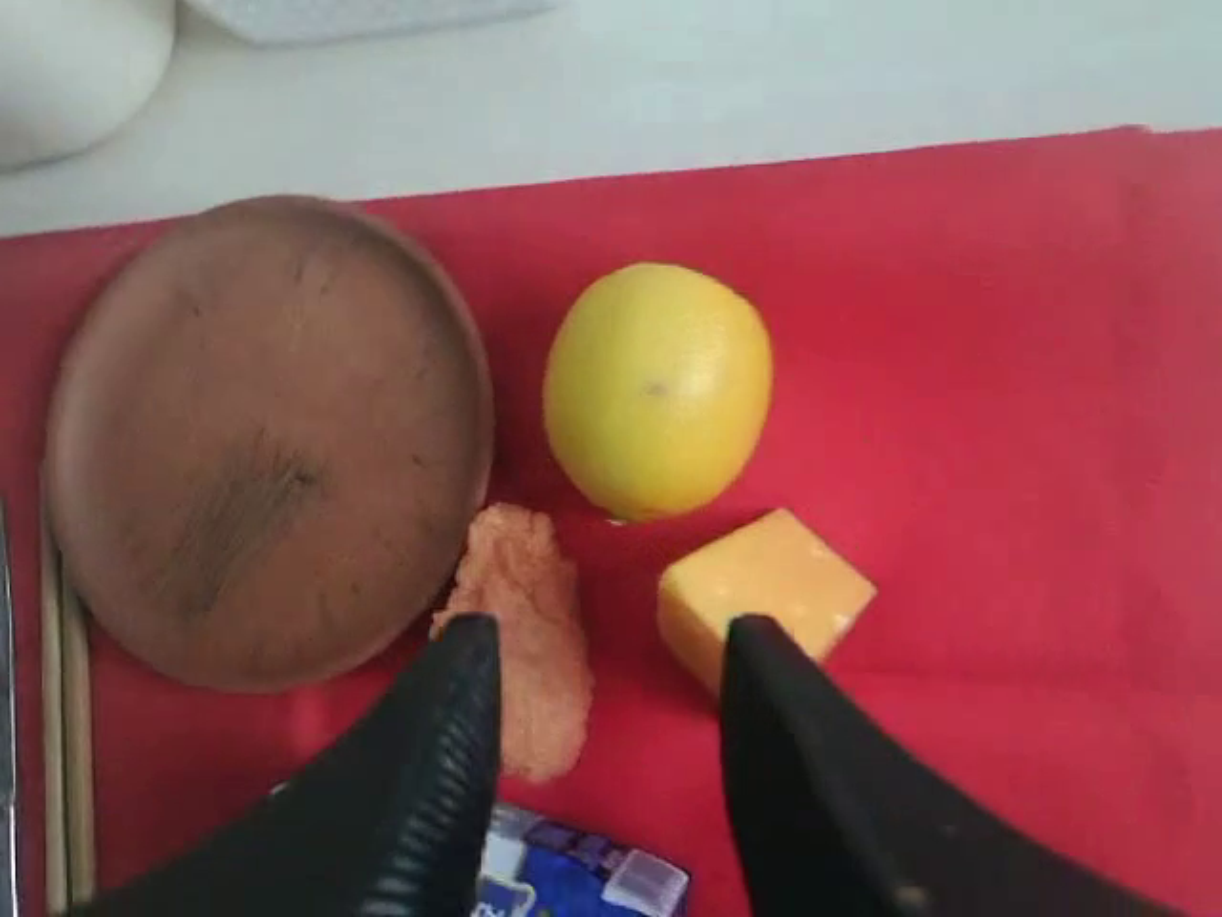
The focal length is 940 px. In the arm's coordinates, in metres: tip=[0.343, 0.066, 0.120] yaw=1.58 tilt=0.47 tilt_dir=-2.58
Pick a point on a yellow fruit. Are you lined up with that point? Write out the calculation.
Yellow fruit: pixel (661, 390)
Spot straight below the gripper: (705, 600)
Gap right in the image ≈ -0.012 m
Gap up in the image ≈ 0.045 m
Image right, in the arm's axes = (cos(yaw), sin(yaw)) = (cos(1.58), sin(1.58)) = (-0.009, 1.000)
Image up, in the arm's axes = (-sin(yaw), cos(yaw)) = (-1.000, -0.009)
Move = gap right · image right + gap up · image up = -0.012 · (-0.009, 1.000) + 0.045 · (-1.000, -0.009) = (-0.045, -0.012) m
New position = tip + move = (0.343, 0.066) + (-0.045, -0.012) = (0.298, 0.054) m
Distance to move = √((-0.045)² + (-0.012)²) = 0.047 m
Lined up (within 0.02 m)? 0.047 ≥ 0.02, so no
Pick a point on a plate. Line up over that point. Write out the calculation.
Plate: pixel (258, 440)
Spot straight below the gripper: (705, 600)
Gap right in the image ≈ -0.146 m
Gap up in the image ≈ 0.032 m
Image right, in the arm's axes = (cos(yaw), sin(yaw)) = (cos(1.58), sin(1.58)) = (-0.009, 1.000)
Image up, in the arm's axes = (-sin(yaw), cos(yaw)) = (-1.000, -0.009)
Move = gap right · image right + gap up · image up = -0.146 · (-0.009, 1.000) + 0.032 · (-1.000, -0.009) = (-0.031, -0.146) m
New position = tip + move = (0.343, 0.066) + (-0.031, -0.146) = (0.312, -0.080) m
Distance to move = √((-0.031)² + (-0.146)²) = 0.149 m
Already lined up (within 0.02 m)? 0.149 ≥ 0.02, so no
